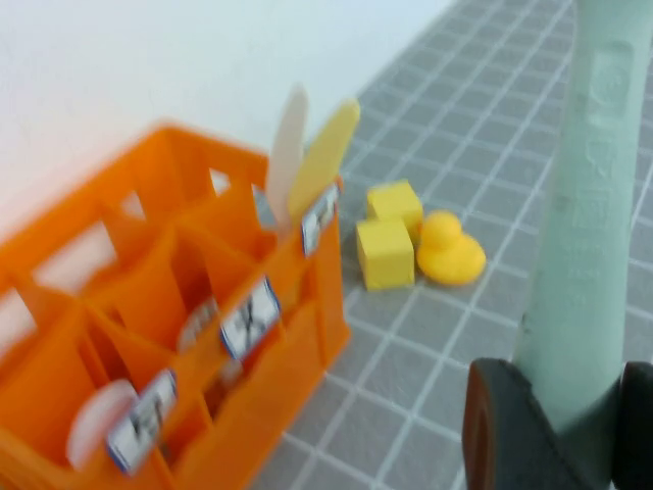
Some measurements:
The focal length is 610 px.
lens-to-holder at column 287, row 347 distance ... 35.2 centimetres.
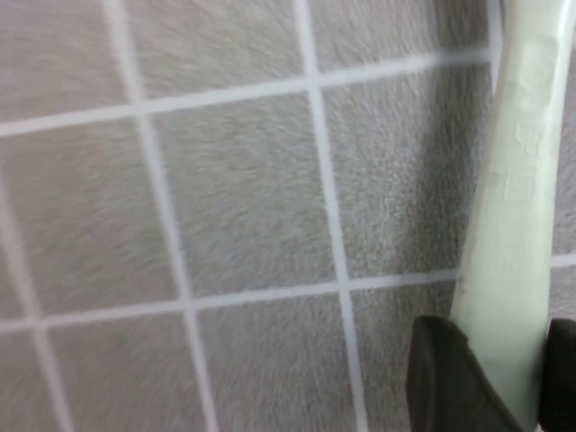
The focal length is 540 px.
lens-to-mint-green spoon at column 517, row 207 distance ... 10.6 centimetres.
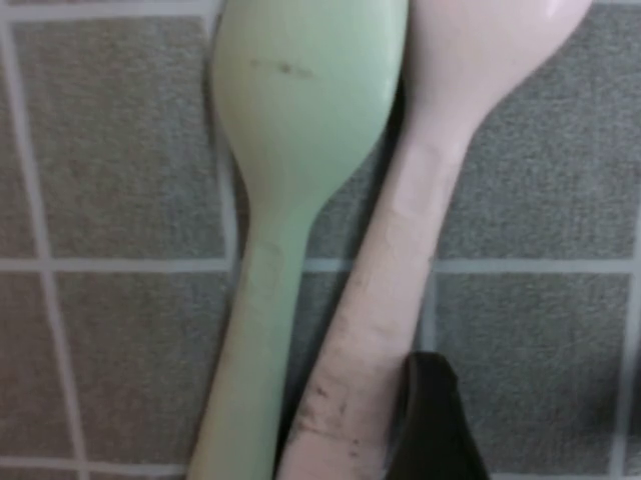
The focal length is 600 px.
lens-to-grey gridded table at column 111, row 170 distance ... 12.0 centimetres.
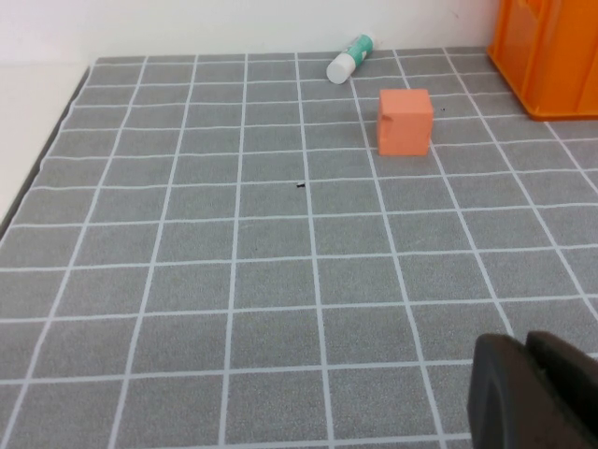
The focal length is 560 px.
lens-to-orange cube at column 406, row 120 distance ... 37.2 centimetres.
